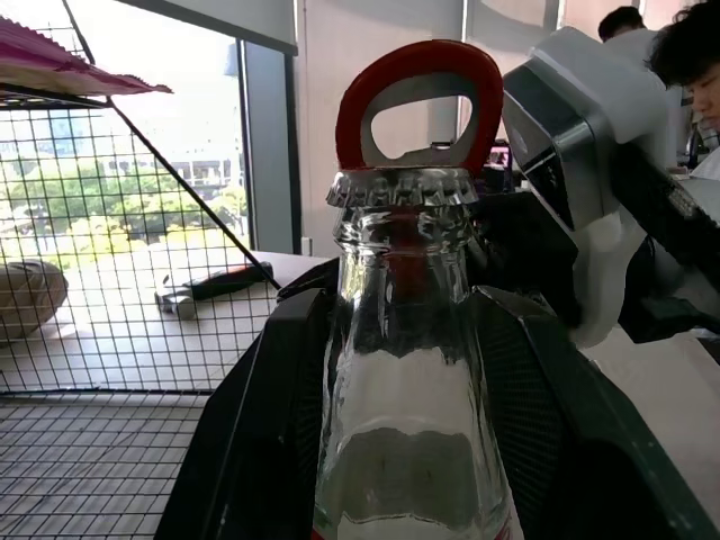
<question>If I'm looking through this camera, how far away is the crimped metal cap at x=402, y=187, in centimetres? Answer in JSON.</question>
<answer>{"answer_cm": 7.8}</answer>
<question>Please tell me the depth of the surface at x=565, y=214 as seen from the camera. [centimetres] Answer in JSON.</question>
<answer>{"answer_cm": 14.0}</answer>
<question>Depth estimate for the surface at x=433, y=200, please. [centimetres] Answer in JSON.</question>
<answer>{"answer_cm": 8.1}</answer>
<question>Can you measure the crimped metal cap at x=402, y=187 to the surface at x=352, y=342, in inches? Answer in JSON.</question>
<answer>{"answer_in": 1.4}</answer>
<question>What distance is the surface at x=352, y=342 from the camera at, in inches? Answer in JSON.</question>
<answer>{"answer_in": 3.7}</answer>
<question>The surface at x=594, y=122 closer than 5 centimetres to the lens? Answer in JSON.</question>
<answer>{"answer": false}</answer>
